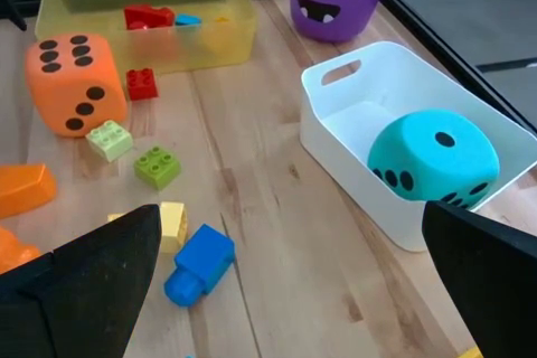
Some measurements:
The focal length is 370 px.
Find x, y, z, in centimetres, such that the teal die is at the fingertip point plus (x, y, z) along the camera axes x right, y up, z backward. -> 12.2, 1.8, -17.7
